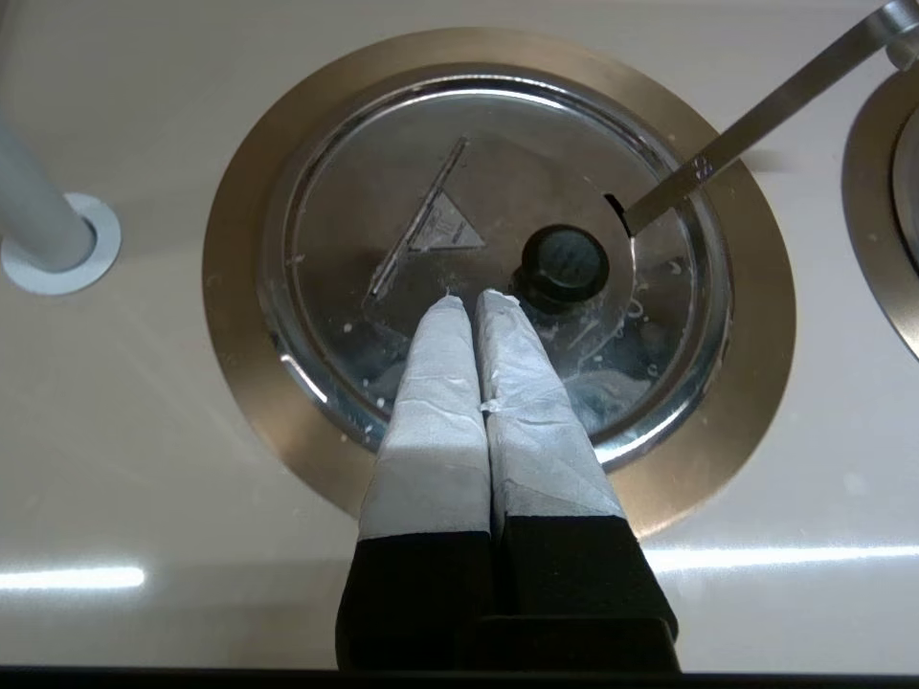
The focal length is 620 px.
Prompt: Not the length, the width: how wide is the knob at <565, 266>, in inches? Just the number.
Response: 1.9

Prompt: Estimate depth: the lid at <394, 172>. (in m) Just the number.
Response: 0.348

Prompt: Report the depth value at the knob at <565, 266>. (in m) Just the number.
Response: 0.306

